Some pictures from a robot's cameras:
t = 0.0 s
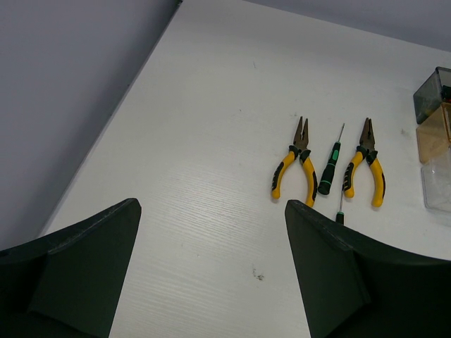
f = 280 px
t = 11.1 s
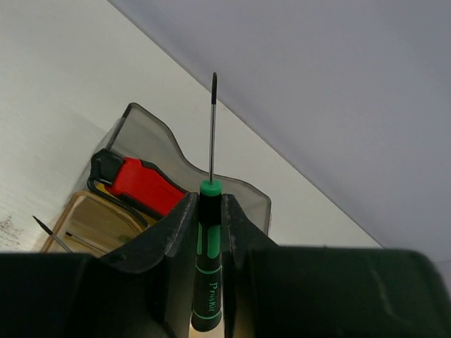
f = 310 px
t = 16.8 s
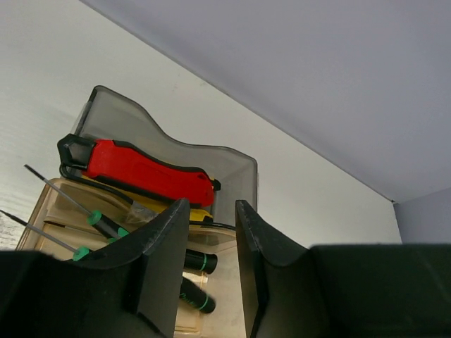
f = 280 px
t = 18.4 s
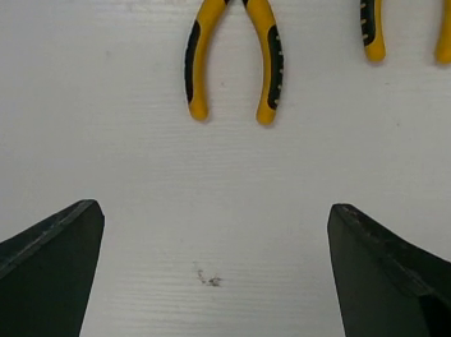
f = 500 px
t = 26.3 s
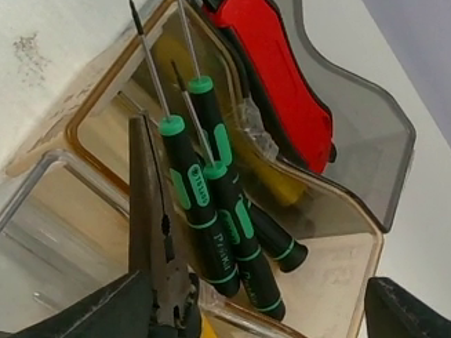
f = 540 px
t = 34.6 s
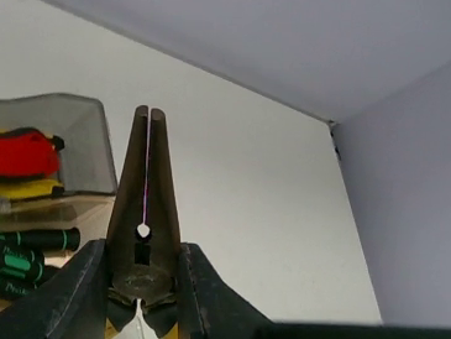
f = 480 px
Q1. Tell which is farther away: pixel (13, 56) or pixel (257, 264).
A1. pixel (257, 264)

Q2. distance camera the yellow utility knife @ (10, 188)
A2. about 31.5 centimetres

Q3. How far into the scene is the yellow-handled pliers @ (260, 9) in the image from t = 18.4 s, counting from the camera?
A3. about 29.3 centimetres

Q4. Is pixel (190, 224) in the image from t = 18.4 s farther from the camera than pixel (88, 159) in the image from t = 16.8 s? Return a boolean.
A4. true

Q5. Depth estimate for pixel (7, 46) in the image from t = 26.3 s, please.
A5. about 23.1 centimetres

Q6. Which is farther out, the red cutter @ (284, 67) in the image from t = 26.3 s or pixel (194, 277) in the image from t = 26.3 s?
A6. the red cutter @ (284, 67) in the image from t = 26.3 s

